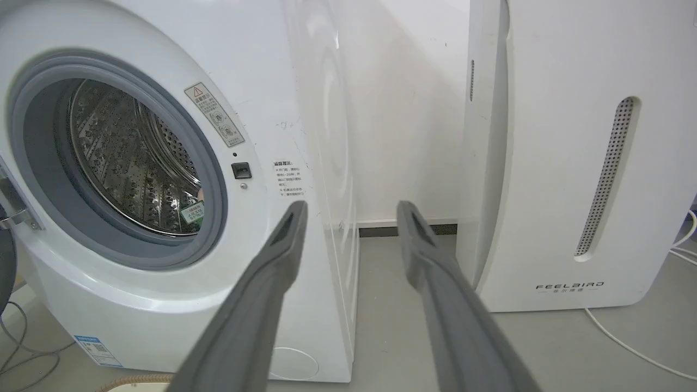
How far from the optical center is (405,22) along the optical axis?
670 mm

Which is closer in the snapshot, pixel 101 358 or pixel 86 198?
pixel 86 198

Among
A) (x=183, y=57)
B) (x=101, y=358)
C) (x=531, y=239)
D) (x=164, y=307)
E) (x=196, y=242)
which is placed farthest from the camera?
(x=101, y=358)

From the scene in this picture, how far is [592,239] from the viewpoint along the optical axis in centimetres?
51.9

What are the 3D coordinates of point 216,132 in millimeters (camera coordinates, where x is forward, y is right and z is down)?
(329, -162, -79)

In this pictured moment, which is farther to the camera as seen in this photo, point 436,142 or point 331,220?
point 436,142

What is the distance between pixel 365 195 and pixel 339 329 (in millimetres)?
514

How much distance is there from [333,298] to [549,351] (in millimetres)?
506

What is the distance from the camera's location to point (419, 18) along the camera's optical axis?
664mm

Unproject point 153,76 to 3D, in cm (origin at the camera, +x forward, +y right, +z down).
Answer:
(30.5, -22.6, -14.0)

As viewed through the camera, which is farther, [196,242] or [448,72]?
[448,72]

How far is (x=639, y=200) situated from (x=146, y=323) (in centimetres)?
94.8

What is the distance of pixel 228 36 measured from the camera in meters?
0.262

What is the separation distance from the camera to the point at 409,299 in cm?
72.1

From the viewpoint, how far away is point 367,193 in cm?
90.2

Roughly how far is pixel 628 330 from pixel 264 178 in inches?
32.75

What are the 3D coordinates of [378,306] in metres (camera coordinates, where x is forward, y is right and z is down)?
(0.711, 0.084, 0.294)

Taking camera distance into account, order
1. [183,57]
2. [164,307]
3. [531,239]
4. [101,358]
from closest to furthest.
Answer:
1. [183,57]
2. [164,307]
3. [531,239]
4. [101,358]

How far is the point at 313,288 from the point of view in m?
0.409

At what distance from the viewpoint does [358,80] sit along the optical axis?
74.4 centimetres

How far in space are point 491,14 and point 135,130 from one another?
82.4 cm

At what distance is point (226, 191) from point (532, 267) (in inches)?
23.94

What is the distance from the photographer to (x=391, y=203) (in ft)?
2.987
